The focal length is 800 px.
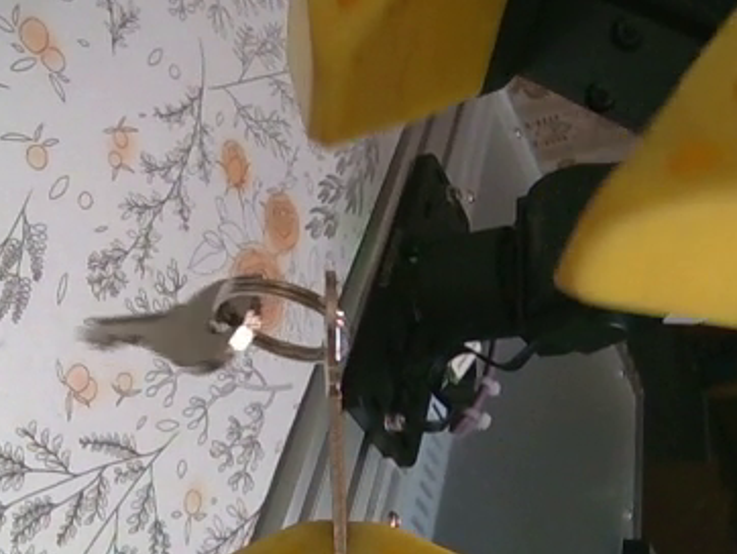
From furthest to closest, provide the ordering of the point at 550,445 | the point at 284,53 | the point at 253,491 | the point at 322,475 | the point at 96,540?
the point at 550,445 > the point at 284,53 > the point at 322,475 > the point at 253,491 > the point at 96,540

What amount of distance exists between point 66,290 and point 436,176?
30.2 centimetres

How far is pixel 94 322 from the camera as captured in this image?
0.867ft

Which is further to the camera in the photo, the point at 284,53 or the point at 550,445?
the point at 550,445

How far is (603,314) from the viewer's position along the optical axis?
38.7 centimetres

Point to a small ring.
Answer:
(286, 312)

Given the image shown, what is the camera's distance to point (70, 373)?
252 millimetres

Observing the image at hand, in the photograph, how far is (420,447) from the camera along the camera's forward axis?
462 mm

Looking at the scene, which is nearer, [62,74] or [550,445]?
[62,74]

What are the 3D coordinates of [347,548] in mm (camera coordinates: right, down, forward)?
(-2, 28, 81)

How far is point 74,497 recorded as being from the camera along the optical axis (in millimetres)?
246

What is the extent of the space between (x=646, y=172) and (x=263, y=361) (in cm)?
27.1

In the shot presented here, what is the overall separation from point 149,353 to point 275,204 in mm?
111

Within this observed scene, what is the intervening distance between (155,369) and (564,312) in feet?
0.67

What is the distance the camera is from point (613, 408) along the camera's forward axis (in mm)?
889

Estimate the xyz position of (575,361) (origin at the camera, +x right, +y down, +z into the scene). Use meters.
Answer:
(0.198, 0.081, 0.777)

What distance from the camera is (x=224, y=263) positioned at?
0.33 m

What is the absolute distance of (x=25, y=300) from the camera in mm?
241
